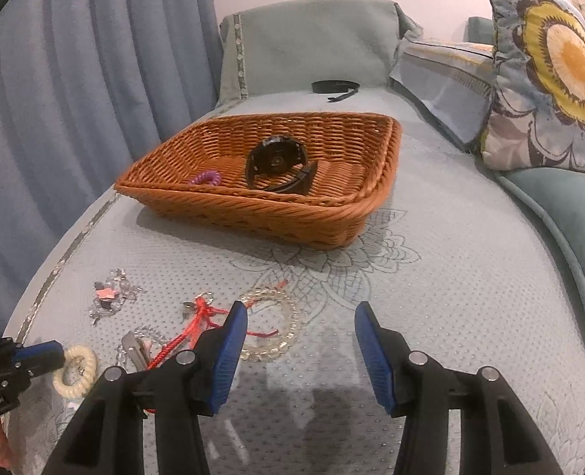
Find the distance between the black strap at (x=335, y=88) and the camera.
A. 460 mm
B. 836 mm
B
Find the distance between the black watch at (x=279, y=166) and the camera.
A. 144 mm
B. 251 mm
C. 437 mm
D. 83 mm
B
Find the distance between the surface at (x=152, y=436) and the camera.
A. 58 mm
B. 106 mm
B
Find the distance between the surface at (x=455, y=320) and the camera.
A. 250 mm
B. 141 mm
B
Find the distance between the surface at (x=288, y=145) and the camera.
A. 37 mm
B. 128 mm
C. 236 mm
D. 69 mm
C
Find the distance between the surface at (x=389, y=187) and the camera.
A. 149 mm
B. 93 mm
A
